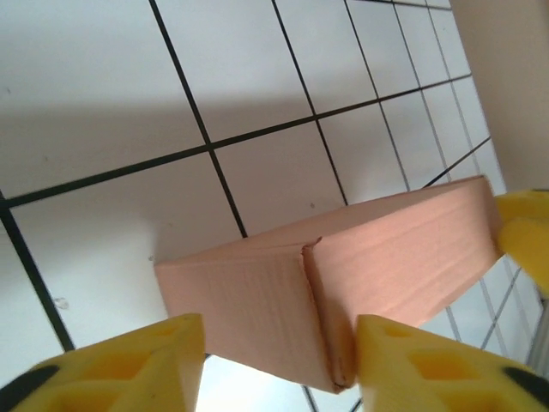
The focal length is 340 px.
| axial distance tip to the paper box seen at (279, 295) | 9 mm |
